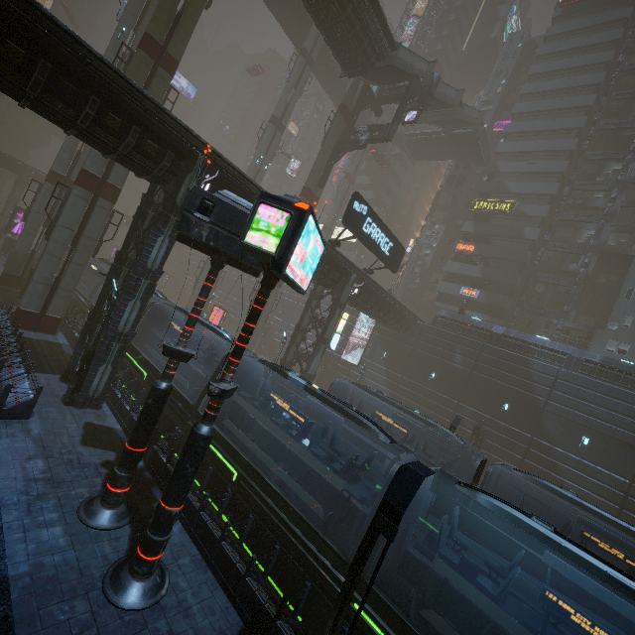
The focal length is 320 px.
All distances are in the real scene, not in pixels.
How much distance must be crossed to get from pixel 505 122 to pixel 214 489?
59.8 meters

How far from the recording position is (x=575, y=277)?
35.6m

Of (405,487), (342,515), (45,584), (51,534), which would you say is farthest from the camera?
(342,515)

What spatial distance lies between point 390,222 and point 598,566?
59373 millimetres

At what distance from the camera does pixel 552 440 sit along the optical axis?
25.0 metres

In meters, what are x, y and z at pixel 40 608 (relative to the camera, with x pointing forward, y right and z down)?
(6.17, -5.39, 5.66)

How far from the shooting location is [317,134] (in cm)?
7594

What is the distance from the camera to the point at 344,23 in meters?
23.2

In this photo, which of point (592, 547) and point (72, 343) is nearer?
point (72, 343)

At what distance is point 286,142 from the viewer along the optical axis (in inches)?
3120

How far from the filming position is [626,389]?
77.3ft

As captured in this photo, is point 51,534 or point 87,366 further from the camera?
point 87,366

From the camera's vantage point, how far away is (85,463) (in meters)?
10.4

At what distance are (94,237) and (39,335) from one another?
6.75m

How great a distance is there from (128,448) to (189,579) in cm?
368

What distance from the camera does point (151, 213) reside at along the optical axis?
1559 cm

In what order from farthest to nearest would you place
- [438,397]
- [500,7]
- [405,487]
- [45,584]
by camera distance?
[500,7] > [438,397] > [45,584] > [405,487]

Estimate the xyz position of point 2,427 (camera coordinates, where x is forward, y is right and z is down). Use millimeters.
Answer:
(10453, -10371, 3610)

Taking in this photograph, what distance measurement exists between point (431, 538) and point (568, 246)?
4152 centimetres

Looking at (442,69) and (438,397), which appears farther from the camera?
(442,69)

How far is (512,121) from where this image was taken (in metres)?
44.2

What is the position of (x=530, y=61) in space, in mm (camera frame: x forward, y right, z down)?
(48156, 32280, -38901)

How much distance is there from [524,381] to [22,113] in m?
119
